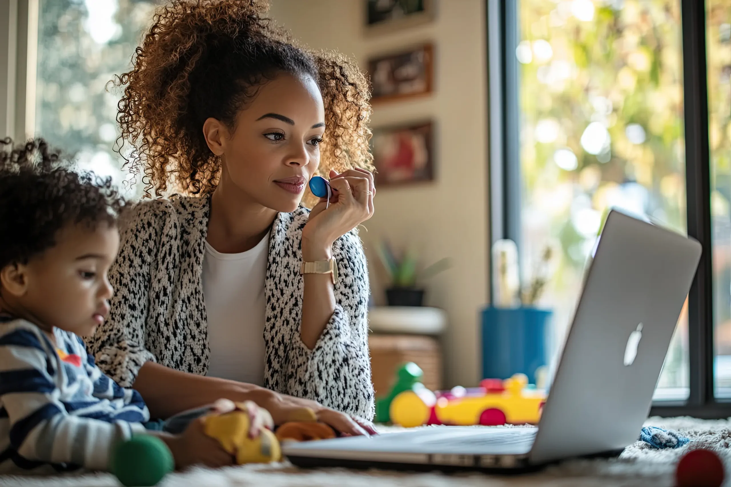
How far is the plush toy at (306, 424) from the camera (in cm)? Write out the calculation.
Edge pixels: (275, 434), (336, 434)
True size ≈ 8.0 cm
Apparent size = 336 − 275 = 61 px
Focal length ≈ 760 px
Distance = focal length × true size / apparent size = 760 × 8.0 / 61 = 99.7 cm
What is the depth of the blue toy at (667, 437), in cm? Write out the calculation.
Edge pixels: (641, 430), (689, 441)
True size ≈ 7.7 cm
Apparent size = √((689 − 641)² + (441 − 430)²) = 49 px
Distance = focal length × true size / apparent size = 760 × 7.7 / 49 = 119.4 cm
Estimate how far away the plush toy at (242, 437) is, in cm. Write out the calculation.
Edge pixels: (205, 433), (274, 433)
True size ≈ 7.7 cm
Apparent size = 274 − 205 = 69 px
Distance = focal length × true size / apparent size = 760 × 7.7 / 69 = 84.8 cm
